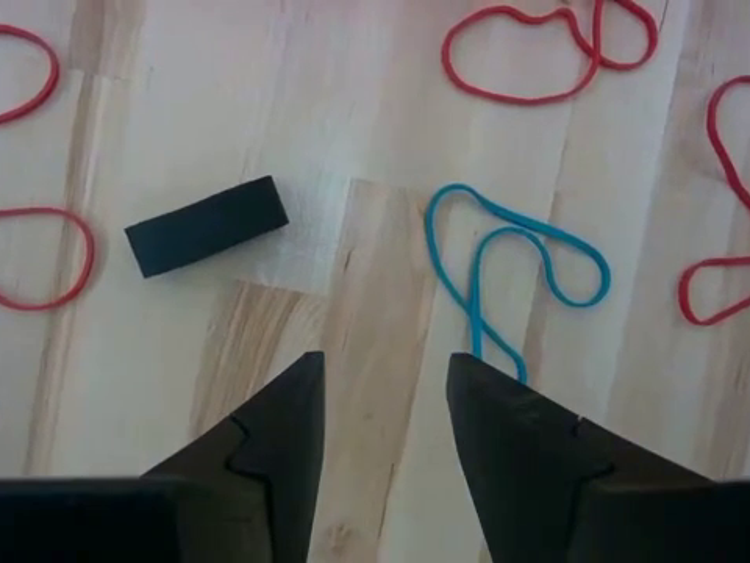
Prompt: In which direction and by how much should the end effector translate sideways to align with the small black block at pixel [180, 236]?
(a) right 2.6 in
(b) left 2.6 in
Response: b

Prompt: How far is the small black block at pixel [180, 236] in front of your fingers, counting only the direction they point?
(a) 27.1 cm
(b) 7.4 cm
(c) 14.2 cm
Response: b

